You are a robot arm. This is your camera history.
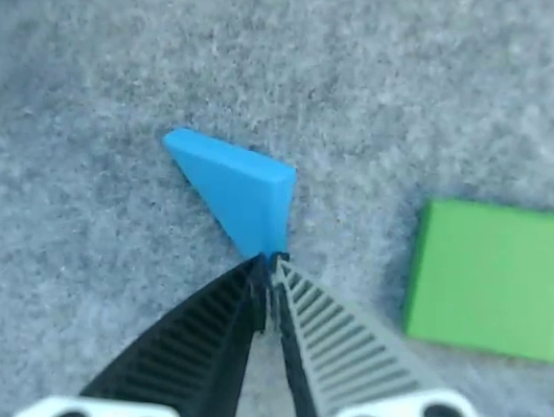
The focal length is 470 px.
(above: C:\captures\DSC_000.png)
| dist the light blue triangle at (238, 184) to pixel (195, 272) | 31 mm |
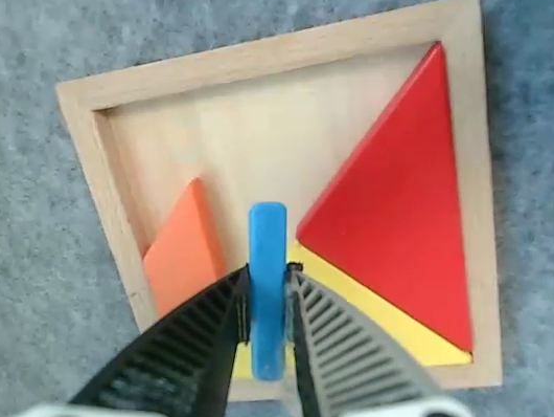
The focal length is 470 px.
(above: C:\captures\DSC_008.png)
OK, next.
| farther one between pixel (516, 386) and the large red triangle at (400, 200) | Pixel (516, 386) |
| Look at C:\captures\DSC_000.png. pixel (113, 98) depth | 127 mm |
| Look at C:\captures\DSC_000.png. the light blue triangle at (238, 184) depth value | 117 mm |
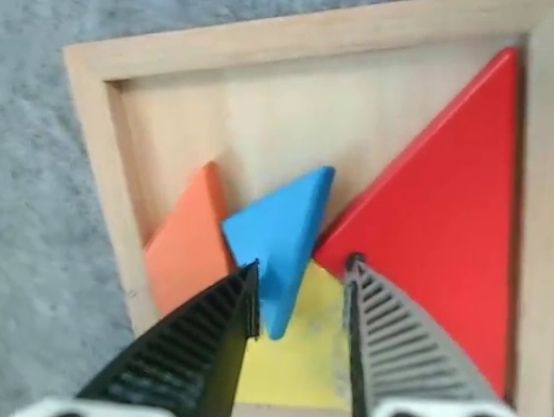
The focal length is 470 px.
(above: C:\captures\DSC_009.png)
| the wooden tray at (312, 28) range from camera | 110 mm |
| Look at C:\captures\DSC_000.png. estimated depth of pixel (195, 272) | 132 mm |
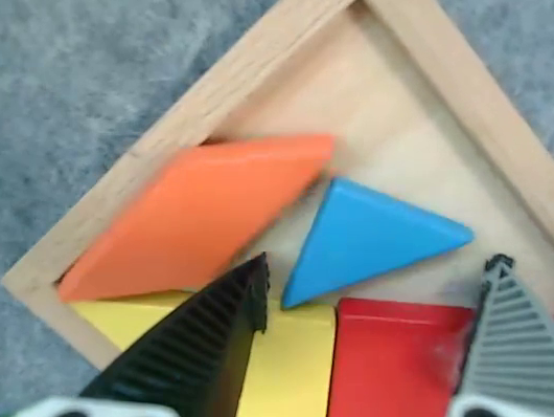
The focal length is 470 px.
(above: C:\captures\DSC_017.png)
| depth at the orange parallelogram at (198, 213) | 107 mm |
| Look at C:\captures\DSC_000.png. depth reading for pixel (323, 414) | 75 mm |
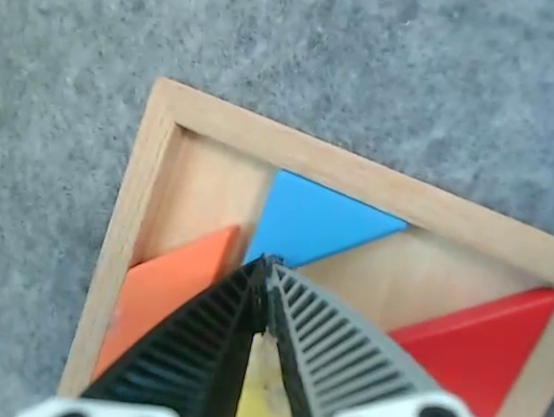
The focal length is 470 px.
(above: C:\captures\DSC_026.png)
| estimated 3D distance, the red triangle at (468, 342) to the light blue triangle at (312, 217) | 48 mm |
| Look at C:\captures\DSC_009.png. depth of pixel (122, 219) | 133 mm |
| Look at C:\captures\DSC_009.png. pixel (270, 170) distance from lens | 128 mm |
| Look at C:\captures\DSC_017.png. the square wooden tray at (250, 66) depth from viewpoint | 97 mm |
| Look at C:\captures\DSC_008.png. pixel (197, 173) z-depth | 152 mm |
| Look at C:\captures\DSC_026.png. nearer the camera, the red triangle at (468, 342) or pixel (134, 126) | The red triangle at (468, 342) |
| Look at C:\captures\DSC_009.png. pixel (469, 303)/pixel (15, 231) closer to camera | Pixel (469, 303) |
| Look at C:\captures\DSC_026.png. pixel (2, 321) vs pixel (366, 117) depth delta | 40 mm |
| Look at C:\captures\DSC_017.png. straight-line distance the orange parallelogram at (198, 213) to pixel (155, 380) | 37 mm |
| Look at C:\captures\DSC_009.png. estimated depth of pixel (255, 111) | 123 mm |
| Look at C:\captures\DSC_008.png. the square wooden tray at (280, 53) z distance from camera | 129 mm |
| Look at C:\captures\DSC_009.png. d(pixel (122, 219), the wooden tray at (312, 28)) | 72 mm |
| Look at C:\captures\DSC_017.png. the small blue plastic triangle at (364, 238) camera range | 107 mm |
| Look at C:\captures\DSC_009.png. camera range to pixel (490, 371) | 132 mm |
